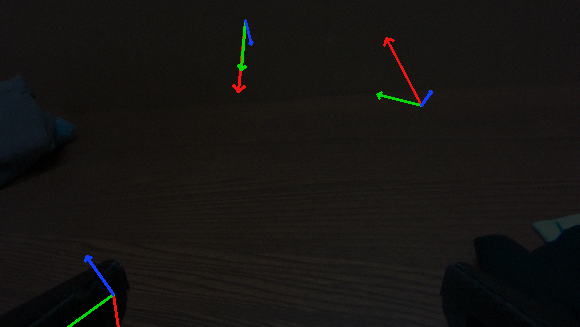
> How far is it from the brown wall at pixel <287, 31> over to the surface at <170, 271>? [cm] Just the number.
42.4
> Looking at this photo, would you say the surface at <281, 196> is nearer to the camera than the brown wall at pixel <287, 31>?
Yes.
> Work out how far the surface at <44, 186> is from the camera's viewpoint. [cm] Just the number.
52.0
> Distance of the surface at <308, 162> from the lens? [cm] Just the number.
45.4
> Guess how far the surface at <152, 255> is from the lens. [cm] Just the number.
35.6
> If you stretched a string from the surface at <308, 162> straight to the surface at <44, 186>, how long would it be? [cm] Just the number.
41.7
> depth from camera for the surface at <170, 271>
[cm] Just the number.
33.4
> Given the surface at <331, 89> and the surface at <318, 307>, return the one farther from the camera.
surface at <331, 89>
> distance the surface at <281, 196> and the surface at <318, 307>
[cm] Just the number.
15.1
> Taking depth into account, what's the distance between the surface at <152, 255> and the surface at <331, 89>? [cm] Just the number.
41.3
